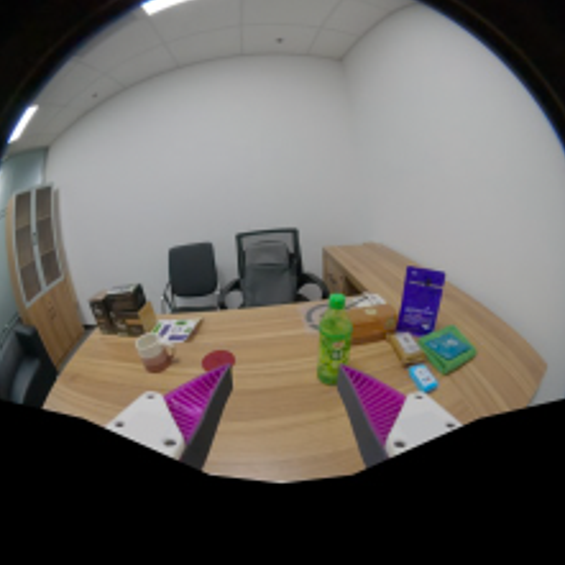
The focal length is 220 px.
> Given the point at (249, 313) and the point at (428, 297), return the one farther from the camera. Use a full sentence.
Ranking the point at (249, 313) and the point at (428, 297) by depth, the farther comes out as the point at (249, 313).
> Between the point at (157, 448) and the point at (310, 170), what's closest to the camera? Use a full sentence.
Depth-wise, of the point at (157, 448) and the point at (310, 170), the nearer is the point at (157, 448).
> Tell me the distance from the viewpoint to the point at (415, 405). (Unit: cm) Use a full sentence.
The point at (415, 405) sits 7.7cm from the camera.
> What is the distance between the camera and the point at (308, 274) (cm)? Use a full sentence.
Measured from the camera, the point at (308, 274) is 139.8cm away.
